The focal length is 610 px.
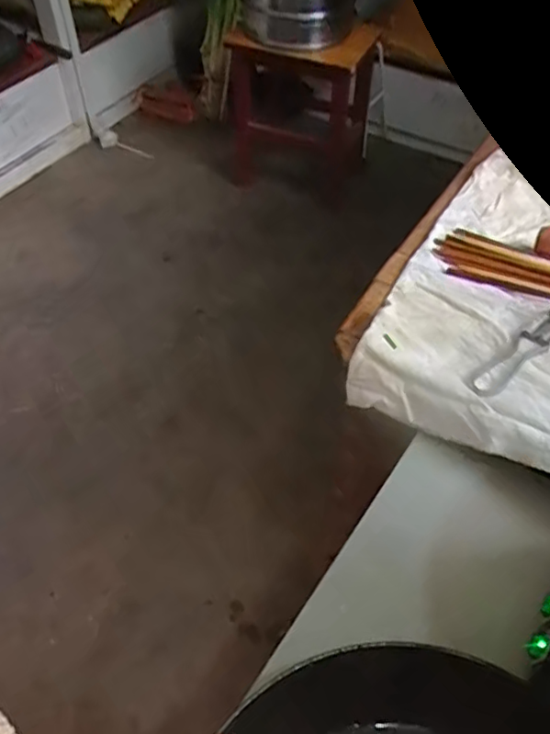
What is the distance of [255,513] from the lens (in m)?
1.196

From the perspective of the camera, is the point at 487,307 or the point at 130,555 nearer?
the point at 487,307

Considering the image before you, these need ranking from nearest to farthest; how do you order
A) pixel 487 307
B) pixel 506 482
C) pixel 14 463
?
pixel 506 482 → pixel 487 307 → pixel 14 463

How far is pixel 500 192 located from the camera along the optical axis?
2.723 feet

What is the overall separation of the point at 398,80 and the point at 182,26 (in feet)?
2.604

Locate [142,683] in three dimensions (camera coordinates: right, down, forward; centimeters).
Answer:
(-22.7, 54.5, 101.6)

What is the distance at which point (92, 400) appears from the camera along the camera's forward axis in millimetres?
1416

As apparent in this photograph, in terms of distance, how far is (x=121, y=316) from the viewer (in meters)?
1.534

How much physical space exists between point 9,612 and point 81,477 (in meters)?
0.293

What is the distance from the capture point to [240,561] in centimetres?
114.0

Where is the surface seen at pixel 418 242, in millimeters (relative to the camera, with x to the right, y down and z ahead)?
(176, -151, 755)

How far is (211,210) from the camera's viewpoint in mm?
1915

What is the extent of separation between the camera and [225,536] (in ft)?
3.865

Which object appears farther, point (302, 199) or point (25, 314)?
point (302, 199)

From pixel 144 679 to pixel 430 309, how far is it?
0.798 metres

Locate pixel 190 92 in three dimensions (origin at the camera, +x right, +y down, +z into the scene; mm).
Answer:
(-289, -938, 2147)

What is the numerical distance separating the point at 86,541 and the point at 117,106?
158.9 cm

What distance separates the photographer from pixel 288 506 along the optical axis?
1.188 meters

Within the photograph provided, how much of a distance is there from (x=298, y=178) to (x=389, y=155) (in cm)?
29.8

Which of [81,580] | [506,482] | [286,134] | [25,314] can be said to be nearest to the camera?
[506,482]

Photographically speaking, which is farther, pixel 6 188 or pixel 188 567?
pixel 6 188

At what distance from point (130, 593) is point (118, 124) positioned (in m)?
1.675

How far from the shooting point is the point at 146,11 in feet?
5.817
